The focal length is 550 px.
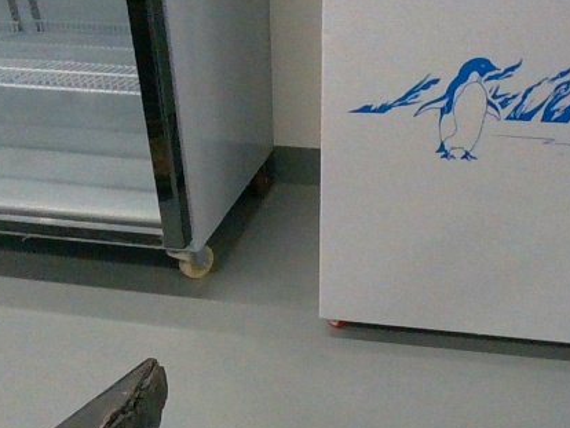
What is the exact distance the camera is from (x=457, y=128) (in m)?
0.696

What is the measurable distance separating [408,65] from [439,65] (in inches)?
1.50

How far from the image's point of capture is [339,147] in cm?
74.6

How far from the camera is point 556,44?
628mm

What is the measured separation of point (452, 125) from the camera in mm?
696

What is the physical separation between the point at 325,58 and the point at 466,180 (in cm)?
24.1

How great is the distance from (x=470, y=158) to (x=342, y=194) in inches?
7.07

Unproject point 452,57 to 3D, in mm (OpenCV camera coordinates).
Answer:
(201, -187, 662)

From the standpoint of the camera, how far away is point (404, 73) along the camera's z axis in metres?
0.684

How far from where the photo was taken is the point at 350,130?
73.2 cm

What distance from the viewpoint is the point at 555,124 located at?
26.14 inches

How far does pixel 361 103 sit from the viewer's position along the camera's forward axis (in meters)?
0.713

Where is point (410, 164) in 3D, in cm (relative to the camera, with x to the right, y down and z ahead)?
(16.8, -6.6, 73.0)

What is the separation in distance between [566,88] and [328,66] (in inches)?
11.37

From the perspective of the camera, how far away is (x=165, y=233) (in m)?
0.914

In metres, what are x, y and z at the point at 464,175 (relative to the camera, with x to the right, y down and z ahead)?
(0.238, -0.051, 0.719)
